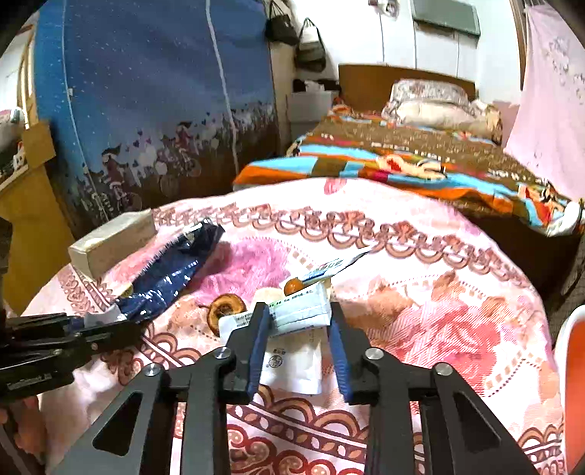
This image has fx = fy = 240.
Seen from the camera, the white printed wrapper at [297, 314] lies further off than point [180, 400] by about 4.9 cm.
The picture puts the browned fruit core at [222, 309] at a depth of 14.5 cm.
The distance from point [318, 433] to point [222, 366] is 6.5 cm.
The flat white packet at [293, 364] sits 11.2 cm from the camera.
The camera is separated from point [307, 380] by 10.4 cm.
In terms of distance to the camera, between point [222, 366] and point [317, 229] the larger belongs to point [317, 229].
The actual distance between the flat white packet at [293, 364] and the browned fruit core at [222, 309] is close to 6.1 cm.
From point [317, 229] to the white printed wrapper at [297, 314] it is 10.6 cm.
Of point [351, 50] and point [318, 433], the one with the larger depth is point [351, 50].
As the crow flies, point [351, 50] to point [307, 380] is 267.7 cm.
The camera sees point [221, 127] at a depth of 106.1 cm.
